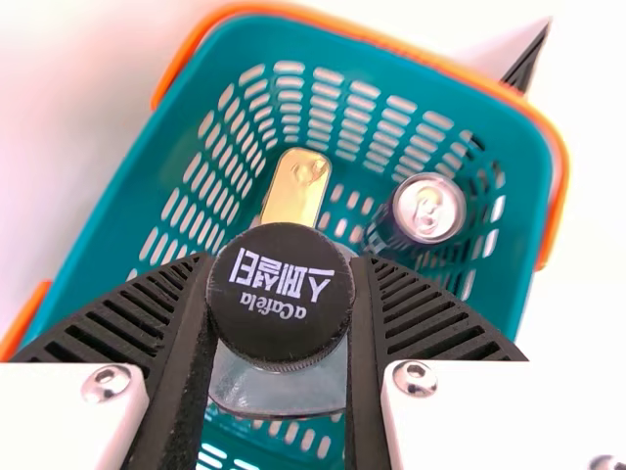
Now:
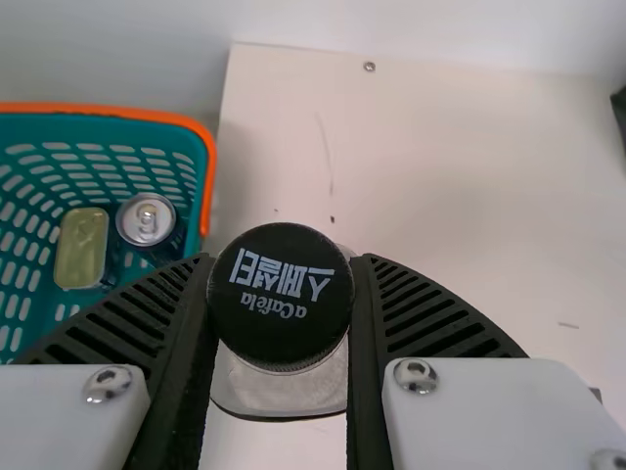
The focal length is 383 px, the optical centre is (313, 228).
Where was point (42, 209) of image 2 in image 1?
[264, 136]
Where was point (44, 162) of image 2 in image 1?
[299, 88]
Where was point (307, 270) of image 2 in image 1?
moved
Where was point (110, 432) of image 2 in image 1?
on the gripper
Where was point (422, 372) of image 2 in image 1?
on the gripper
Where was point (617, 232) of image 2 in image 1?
out of view
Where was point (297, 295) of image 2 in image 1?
moved
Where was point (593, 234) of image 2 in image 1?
out of view
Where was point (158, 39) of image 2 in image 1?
out of view
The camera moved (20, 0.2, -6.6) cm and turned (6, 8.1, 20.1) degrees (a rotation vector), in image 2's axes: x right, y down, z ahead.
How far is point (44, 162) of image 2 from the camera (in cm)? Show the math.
Same point in image 1: (299, 88)
Lens distortion: small
With the camera's turn undone = (299, 88) rotated by (-6, -8.1, -20.1) degrees = (206, 151)
Disparity in x = 206 - 44 = 162 px
Pixels from centre = 206 - 313 = -107 px
Depth = (focal length * move right - pixels from centre * move ahead) / disparity = (383 * 20 - (-107) * (-6.6)) / 162 = (7660 - 706.2) / 162 = 6953.8 / 162 = 42.9 cm
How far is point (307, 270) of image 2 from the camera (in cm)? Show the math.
Same point in image 1: it moved, so can't triangulate
Depth: about 10.4 cm
